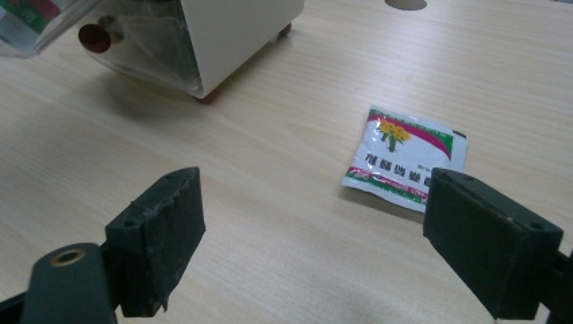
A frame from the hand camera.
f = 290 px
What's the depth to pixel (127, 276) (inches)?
2.5 inches
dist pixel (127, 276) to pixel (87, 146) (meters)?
0.174 meters
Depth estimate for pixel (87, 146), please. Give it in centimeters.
20.0 centimeters
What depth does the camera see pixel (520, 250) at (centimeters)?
6.2 centimeters
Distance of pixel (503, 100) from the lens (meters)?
0.232 meters
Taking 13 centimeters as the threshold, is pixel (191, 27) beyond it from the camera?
yes
